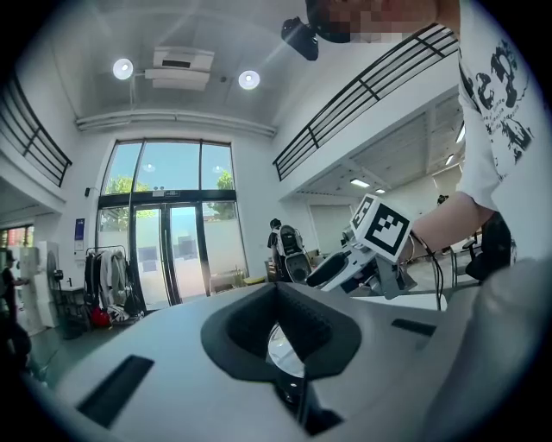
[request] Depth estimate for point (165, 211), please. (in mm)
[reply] It's 3002 millimetres away.
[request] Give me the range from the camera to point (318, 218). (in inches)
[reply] It's 221.2 inches away.
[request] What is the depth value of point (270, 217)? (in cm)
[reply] 435.3 centimetres or so.
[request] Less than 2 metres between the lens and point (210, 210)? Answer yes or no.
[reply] No.
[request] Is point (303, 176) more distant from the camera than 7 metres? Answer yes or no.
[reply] No.
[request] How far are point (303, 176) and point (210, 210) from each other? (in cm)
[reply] The distance is about 291.7 centimetres.
